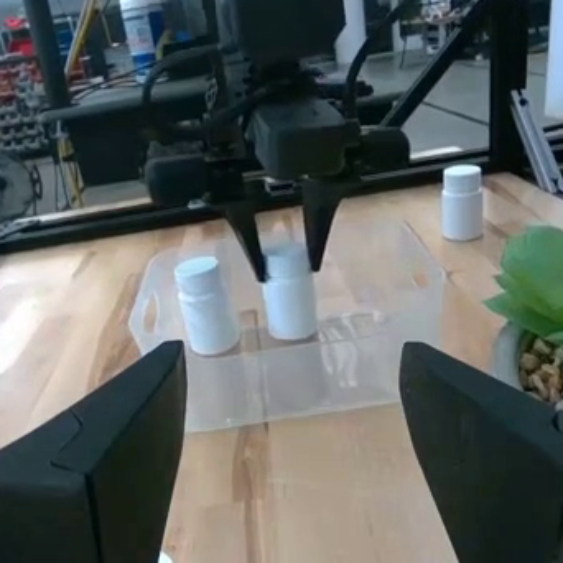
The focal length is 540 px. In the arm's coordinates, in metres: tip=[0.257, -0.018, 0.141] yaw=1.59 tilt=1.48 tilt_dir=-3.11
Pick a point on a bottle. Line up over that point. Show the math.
Bottle: at (211, 316)
Where the gripper would land: below the picture
Error right in the picture ≈ -0.061 m
Error up in the picture ≈ 0.280 m
Picture right, in the arm's axes = (cos(yaw), sin(yaw)) = (cos(1.59), sin(1.59)) = (-0.019, 1.000)
Picture up, in the arm's axes = (-sin(yaw), cos(yaw)) = (-1.000, -0.019)
Move = error right × picture right + error up × picture up = -0.061 × (-0.019, 1.000) + 0.280 × (-1.000, -0.019) = (-0.279, -0.066) m
Goal = tip + move = (0.257, -0.018) + (-0.279, -0.066) = (-0.022, -0.084) m
Length of the move = √((-0.279)² + (-0.066)²) = 0.287 m
Lined up already (within 0.02 m)? 0.287 ≥ 0.02, so no
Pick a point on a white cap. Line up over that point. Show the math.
White cap: at (287, 255)
Where the gripper would land: below the picture
Error right in the picture ≈ 0.006 m
Error up in the picture ≈ 0.287 m
Picture right, in the arm's axes = (cos(yaw), sin(yaw)) = (cos(1.59), sin(1.59)) = (-0.019, 1.000)
Picture up, in the arm's axes = (-sin(yaw), cos(yaw)) = (-1.000, -0.019)
Move = error right × picture right + error up × picture up = 0.006 × (-0.019, 1.000) + 0.287 × (-1.000, -0.019) = (-0.287, 0.001) m
Goal = tip + move = (0.257, -0.018) + (-0.287, 0.001) = (-0.030, -0.017) m
Length of the move = √((-0.287)² + 0.001²) = 0.287 m
Lined up already (within 0.02 m)? 0.287 ≥ 0.02, so no
